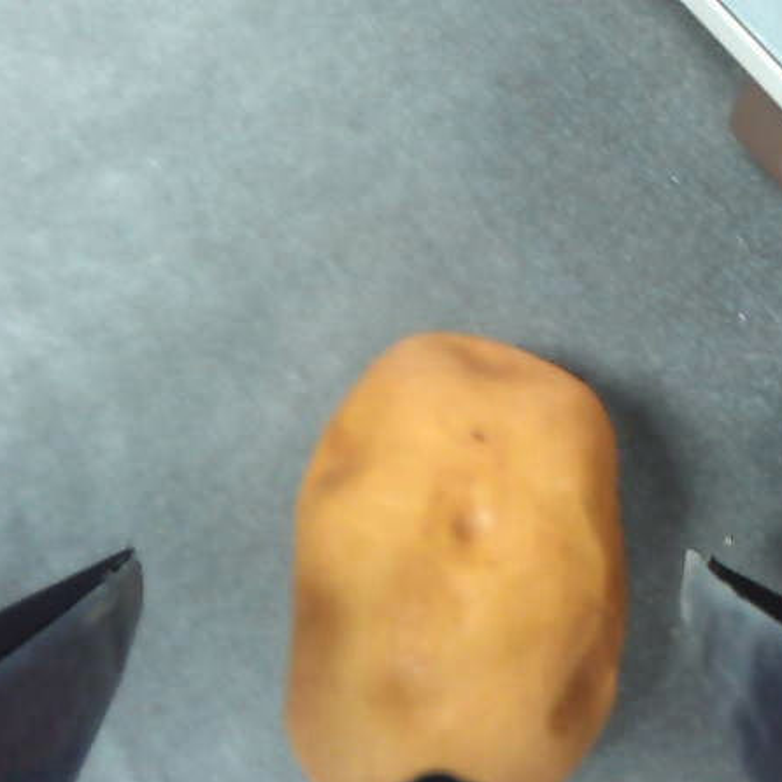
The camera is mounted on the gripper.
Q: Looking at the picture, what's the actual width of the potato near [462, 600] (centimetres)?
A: About 5.8 centimetres.
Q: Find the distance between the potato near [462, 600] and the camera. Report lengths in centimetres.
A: Depth: 12.6 centimetres.
